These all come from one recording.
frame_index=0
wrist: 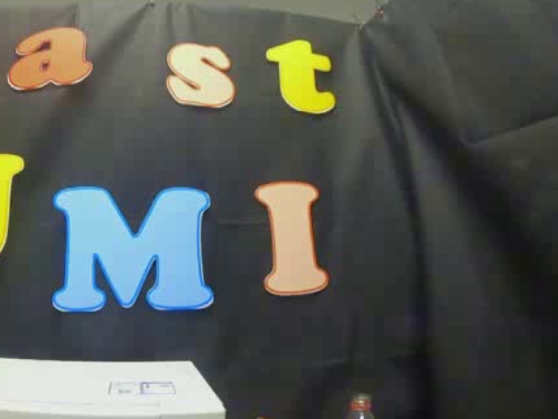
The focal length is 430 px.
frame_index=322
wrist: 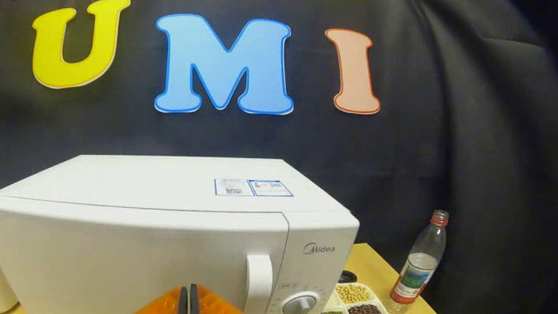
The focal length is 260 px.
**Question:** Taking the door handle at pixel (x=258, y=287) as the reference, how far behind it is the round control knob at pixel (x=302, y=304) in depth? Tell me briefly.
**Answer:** 4 centimetres behind.

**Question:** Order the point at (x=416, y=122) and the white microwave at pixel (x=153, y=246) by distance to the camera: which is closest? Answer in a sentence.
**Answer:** Pretty sure it's the white microwave at pixel (x=153, y=246).

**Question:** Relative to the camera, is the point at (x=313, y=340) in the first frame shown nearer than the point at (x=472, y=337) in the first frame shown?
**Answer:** No

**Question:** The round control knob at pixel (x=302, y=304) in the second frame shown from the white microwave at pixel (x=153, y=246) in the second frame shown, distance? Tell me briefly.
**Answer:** About 16 centimetres, straight-line.

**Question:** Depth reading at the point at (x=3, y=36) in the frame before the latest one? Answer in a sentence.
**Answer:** That's 93 centimetres.

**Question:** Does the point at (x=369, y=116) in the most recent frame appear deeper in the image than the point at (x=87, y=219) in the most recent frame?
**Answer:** Yes

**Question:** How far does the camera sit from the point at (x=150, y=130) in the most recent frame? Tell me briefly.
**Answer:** Estimated at 59 centimetres.

